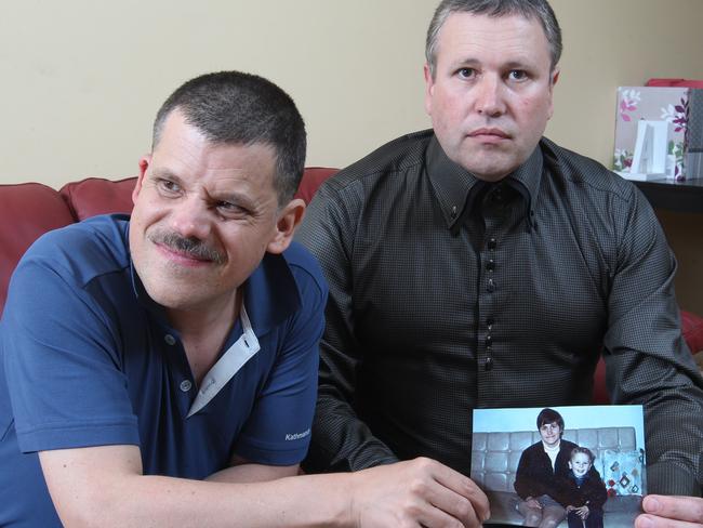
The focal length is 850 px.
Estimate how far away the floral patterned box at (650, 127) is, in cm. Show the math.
Edges: (648, 86), (648, 180)
Real size ≈ 34.4 cm
Apparent size = 180 − 86 = 94 px
Depth = focal length × real size / apparent size = 850 × 34.4 / 94 = 311.1 cm
